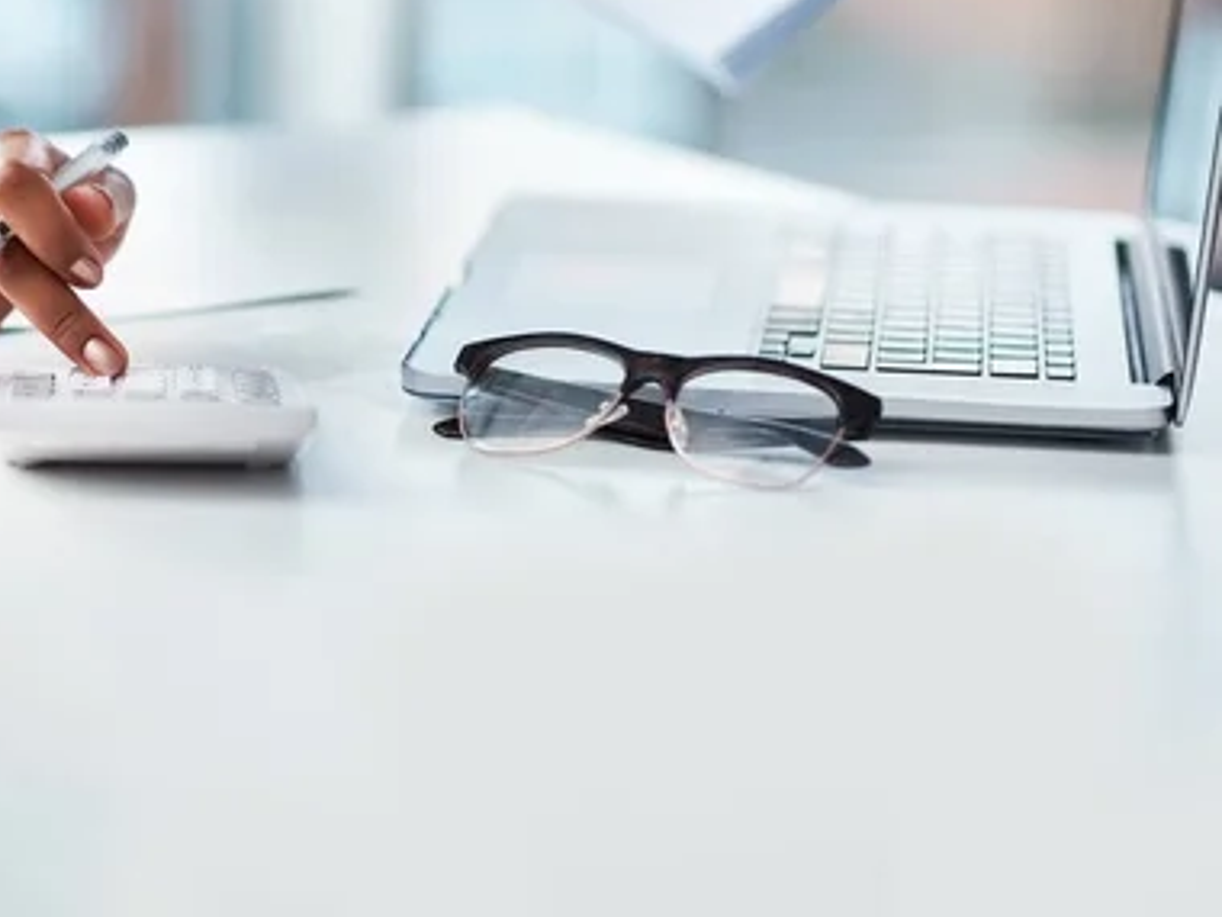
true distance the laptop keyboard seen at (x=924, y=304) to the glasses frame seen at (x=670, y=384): 0.19 meters
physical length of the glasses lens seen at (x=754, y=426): 0.05 meters
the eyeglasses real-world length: 0.13 meters
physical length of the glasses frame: 0.14 meters
